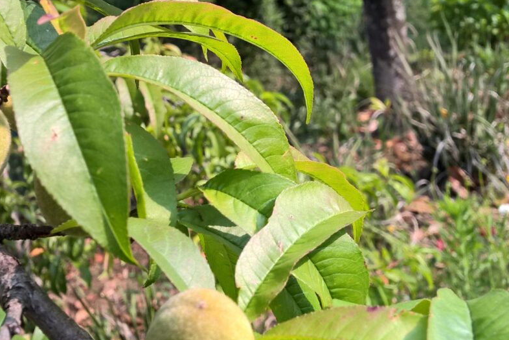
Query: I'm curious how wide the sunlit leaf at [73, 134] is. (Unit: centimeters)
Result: ~3.5 centimetres.
